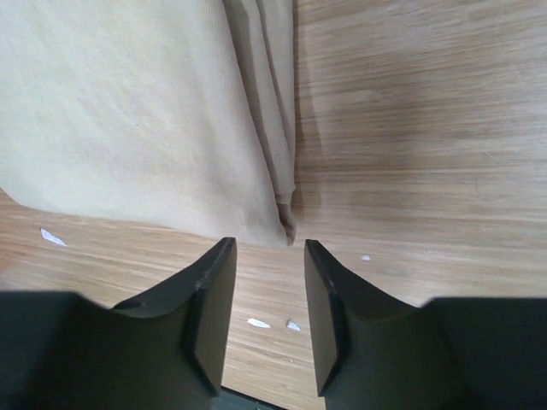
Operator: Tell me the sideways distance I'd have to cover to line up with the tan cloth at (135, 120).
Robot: 0.062 m left.
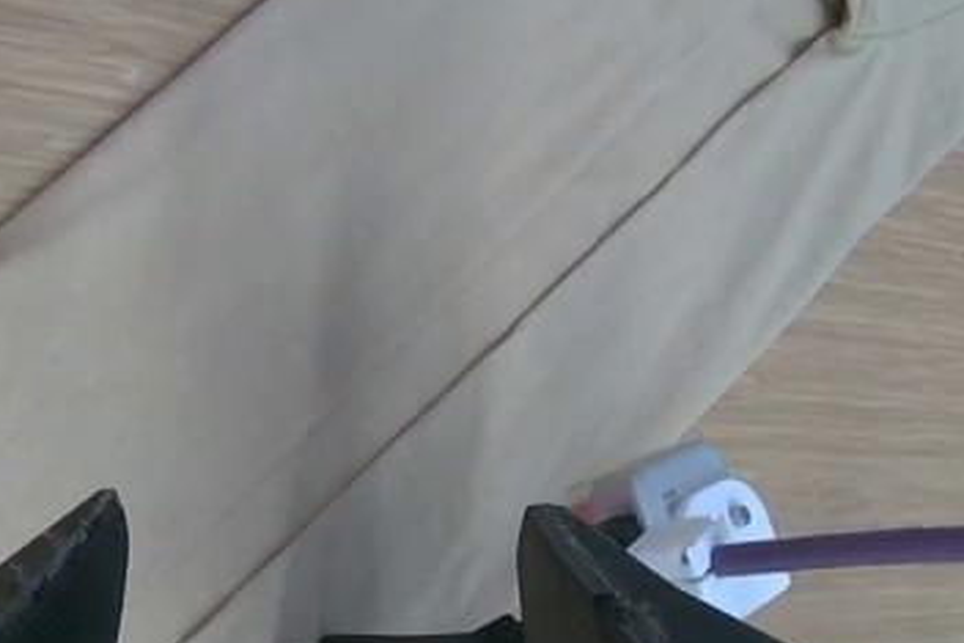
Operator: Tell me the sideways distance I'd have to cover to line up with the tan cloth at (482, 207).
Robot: 0.051 m right.
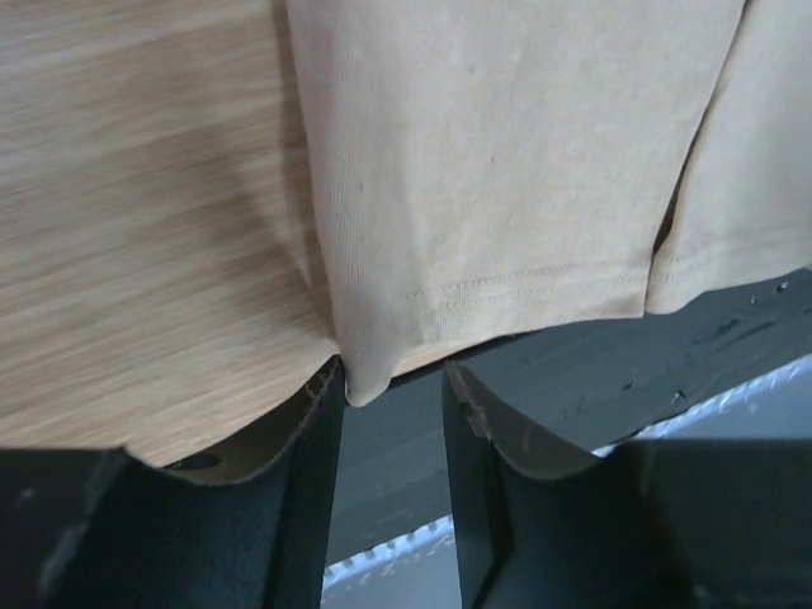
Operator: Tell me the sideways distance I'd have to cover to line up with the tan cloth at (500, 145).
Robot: 0.028 m right.
